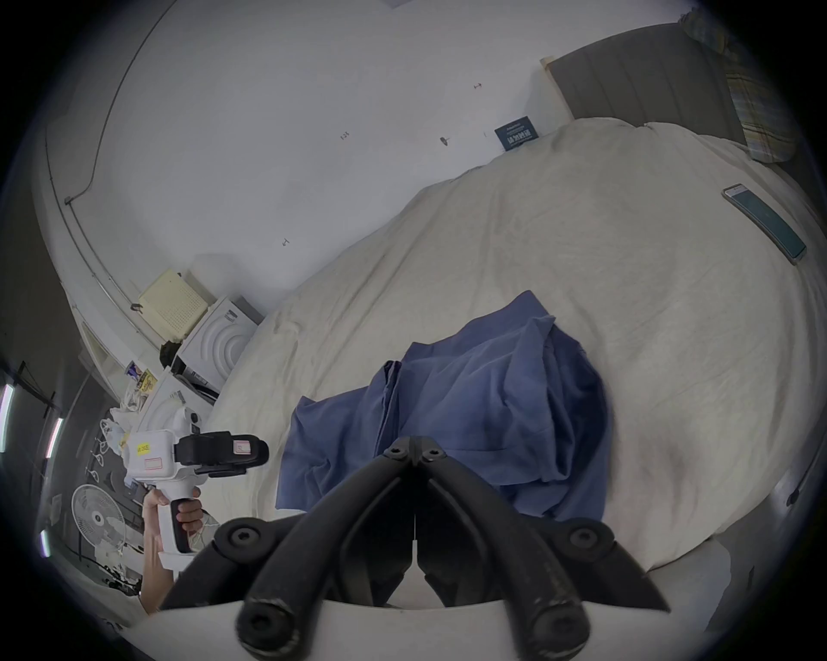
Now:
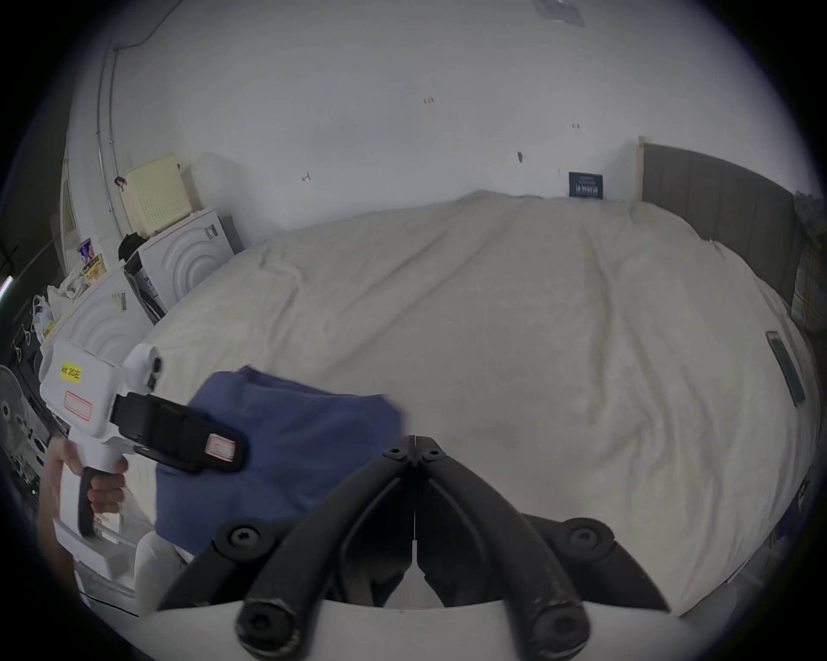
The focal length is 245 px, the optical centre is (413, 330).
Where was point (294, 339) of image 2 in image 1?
[297, 376]
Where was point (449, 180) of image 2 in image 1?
[396, 191]
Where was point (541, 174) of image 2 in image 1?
[470, 146]
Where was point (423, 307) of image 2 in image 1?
[363, 324]
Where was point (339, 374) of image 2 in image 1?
[318, 388]
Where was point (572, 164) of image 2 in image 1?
[494, 121]
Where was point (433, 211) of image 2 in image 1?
[387, 228]
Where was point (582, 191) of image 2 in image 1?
[516, 140]
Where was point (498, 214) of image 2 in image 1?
[432, 209]
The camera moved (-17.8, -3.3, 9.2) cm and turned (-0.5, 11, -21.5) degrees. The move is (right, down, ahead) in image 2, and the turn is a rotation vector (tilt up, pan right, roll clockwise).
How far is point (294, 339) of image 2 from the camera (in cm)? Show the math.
Match in image 1: (297, 376)
Lens distortion: too large to triangulate
Depth ≈ 33.0 cm
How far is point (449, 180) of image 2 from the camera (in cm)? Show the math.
Match in image 1: (396, 191)
Lens distortion: too large to triangulate
Depth ≈ 91.3 cm
